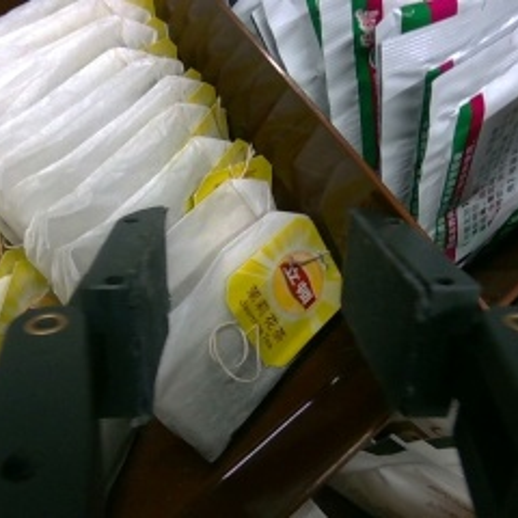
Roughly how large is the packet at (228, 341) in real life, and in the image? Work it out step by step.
Physical span ≈ 5.9 cm
Edges: (164, 422), (317, 232)
Span in the image = √((317 - 164)² + (422 - 232)²) = 244 px
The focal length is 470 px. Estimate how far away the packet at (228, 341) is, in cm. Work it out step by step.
Depth = focal length × physical span / span in the image = 470 × 5.9 / 244 = 11.4 cm
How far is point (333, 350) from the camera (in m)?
0.123
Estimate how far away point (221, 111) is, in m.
0.120
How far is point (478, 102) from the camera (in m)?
0.100
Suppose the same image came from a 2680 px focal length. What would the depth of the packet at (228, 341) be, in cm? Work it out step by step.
Depth = focal length × physical span / span in the image = 2680 × 5.9 / 244 = 64.8 cm
